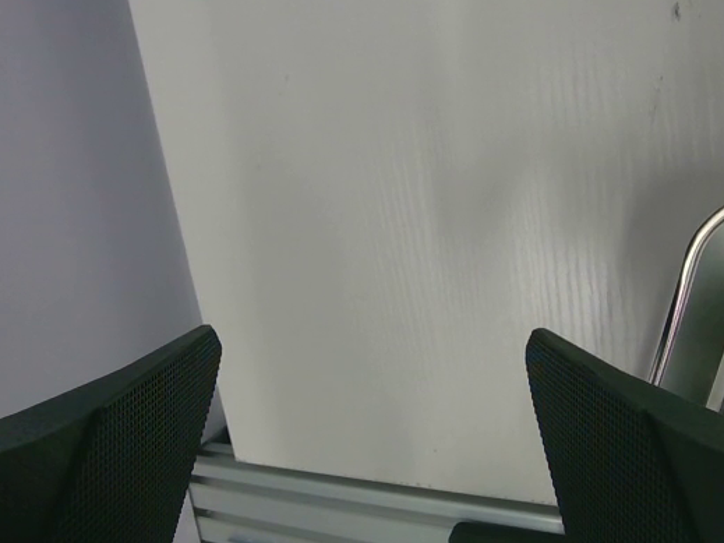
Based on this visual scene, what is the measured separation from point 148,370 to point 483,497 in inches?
10.06

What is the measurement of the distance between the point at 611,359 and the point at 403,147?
144 millimetres

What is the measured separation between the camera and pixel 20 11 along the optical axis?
31.8 cm

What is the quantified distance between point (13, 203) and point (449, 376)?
268 millimetres

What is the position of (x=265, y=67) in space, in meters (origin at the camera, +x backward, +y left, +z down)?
(-0.296, 0.052, -0.111)

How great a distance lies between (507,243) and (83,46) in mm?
295

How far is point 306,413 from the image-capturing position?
13.88 inches

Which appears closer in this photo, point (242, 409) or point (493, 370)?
point (493, 370)

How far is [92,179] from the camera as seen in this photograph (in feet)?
1.174

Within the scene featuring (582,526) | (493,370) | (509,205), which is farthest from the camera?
(493,370)

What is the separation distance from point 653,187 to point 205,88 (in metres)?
0.244

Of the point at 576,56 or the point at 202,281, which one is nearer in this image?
the point at 576,56

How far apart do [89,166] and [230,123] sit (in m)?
0.110

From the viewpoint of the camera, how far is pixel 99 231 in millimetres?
363

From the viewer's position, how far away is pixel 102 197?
0.364 metres

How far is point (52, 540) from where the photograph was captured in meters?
0.074

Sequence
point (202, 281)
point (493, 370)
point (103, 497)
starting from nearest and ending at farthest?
point (103, 497) → point (493, 370) → point (202, 281)

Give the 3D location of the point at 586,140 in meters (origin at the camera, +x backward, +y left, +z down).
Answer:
(-0.234, -0.098, -0.057)

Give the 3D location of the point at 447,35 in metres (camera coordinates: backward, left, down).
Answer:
(-0.248, -0.039, -0.109)

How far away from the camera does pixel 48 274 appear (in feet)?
1.089

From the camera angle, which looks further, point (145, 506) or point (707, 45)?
point (707, 45)

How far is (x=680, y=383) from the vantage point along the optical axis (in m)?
0.243

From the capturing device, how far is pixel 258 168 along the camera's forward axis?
31.6 cm
